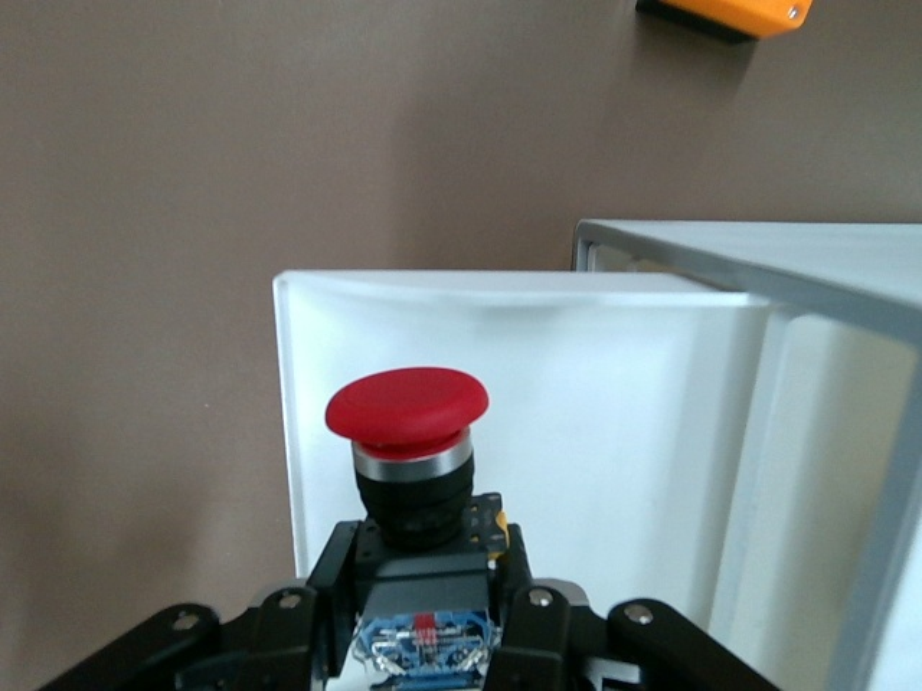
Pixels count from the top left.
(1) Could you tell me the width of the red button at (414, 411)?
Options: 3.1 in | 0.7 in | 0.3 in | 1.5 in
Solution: 1.5 in
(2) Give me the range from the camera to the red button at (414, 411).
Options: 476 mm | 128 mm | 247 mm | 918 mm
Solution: 128 mm
